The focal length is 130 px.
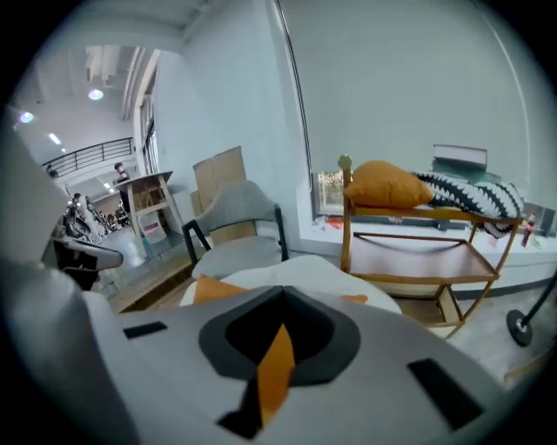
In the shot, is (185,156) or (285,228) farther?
(185,156)

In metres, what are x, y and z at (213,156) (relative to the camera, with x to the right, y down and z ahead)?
(-0.526, -0.512, 0.868)

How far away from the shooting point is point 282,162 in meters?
0.657

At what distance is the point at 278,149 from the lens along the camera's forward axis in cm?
63.6

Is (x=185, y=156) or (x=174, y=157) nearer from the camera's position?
(x=185, y=156)

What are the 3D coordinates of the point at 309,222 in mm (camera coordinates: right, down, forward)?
(182, -15, 893)

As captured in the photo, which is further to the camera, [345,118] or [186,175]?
[186,175]

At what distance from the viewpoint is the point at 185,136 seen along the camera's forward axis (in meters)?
0.998

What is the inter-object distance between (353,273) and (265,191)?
0.635 m

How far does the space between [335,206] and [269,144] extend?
601 millimetres

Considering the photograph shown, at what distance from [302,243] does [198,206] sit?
1.076 metres

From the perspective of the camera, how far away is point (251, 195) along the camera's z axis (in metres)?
0.792

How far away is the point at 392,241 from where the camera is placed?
507 mm

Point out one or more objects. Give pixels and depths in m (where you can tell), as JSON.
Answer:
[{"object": "cushion", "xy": [277, 369]}, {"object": "orange pillow", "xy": [386, 184], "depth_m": 0.226}]

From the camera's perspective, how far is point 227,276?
1.501ft

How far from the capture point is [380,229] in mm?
707

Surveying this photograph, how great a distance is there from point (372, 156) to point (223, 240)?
3.879ft

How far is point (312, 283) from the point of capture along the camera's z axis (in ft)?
1.230
